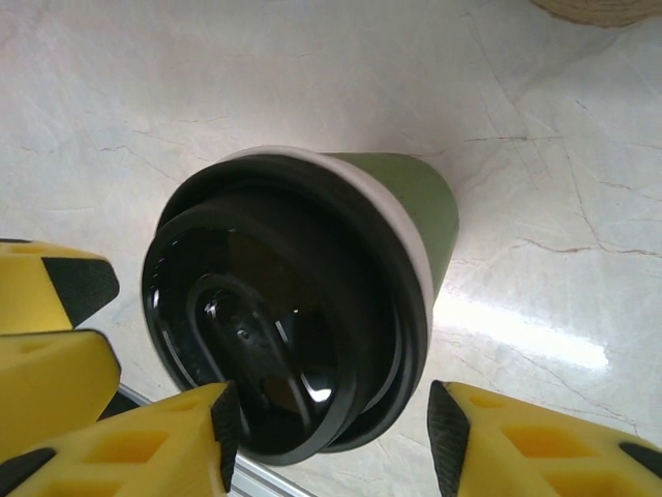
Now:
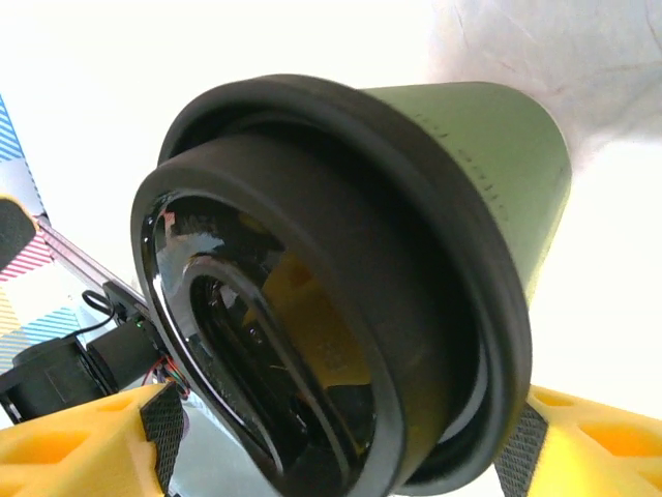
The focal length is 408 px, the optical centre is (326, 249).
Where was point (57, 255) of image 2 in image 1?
out of view
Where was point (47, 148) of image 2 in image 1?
out of view
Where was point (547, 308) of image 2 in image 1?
[446, 315]
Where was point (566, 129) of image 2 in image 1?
[447, 179]
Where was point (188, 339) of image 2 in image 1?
on the gripper
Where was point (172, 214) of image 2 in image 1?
moved
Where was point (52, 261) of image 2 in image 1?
out of view
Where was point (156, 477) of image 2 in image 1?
on the gripper
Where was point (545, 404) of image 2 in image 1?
on the gripper
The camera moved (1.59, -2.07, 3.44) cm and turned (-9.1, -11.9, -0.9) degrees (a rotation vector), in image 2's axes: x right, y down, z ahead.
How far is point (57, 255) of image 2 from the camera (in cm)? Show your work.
Same point in image 1: out of view, so can't triangulate
Depth by eye ≈ 61.8 cm
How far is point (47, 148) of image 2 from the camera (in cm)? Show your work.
Same point in image 1: out of view, so can't triangulate
Depth by eye ≈ 45.7 cm
